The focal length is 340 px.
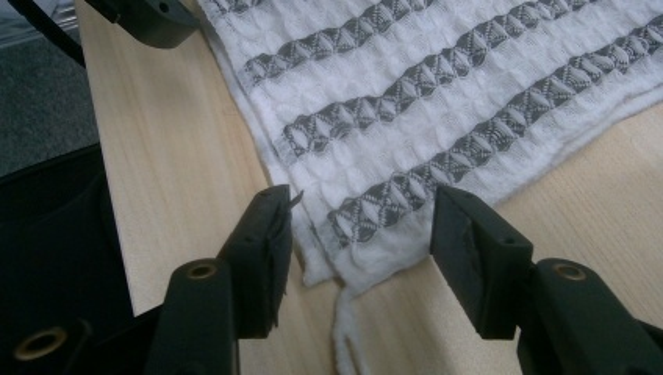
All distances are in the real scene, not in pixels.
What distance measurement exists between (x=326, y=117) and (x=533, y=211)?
0.271ft

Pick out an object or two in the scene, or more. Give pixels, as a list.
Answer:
- loose thread (341, 328)

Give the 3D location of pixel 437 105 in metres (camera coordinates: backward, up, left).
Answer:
(-0.131, 0.032, -0.041)

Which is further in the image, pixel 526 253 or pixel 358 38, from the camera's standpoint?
pixel 358 38

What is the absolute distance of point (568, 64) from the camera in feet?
0.462

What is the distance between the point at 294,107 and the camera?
0.425 feet

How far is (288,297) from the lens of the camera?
0.109m

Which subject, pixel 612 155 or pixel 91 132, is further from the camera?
pixel 91 132

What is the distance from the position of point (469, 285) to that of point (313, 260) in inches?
2.05

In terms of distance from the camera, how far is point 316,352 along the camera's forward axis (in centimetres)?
10.3

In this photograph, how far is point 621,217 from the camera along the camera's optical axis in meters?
0.121

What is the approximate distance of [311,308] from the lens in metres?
0.108

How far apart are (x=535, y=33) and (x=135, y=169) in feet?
0.568

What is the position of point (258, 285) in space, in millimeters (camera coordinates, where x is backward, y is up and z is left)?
(-68, -20, 14)

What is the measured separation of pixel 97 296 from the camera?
0.206 m

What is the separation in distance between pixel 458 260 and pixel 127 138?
0.124 metres

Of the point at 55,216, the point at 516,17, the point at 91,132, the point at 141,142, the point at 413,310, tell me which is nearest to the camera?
the point at 413,310

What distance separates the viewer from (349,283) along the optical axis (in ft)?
0.358
